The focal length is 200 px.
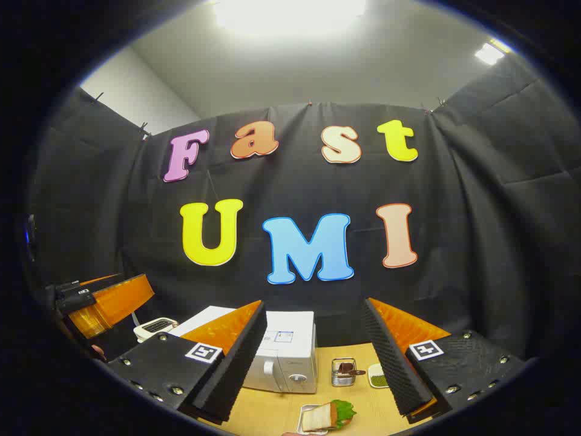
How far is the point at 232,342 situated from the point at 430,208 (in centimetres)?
89.2

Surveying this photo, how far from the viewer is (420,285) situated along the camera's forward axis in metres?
0.63

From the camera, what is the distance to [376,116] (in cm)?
81.4

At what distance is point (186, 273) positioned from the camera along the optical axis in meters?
0.72

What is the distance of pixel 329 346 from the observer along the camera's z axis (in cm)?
61.9

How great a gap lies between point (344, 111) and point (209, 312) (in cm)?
117.3

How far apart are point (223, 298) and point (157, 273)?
1.202 ft

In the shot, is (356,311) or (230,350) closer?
(230,350)

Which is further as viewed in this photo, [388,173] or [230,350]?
[388,173]

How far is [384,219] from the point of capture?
711 millimetres

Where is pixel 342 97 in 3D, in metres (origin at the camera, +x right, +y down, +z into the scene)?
(0.500, -1.469, 1.625)

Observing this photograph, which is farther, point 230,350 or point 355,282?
point 355,282

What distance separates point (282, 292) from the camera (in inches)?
27.10

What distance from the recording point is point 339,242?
0.71m

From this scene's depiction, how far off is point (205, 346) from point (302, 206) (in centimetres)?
69.5

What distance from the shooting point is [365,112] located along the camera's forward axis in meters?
0.83

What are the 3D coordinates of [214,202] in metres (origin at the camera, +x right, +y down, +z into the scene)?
(-0.321, -0.074, 0.768)
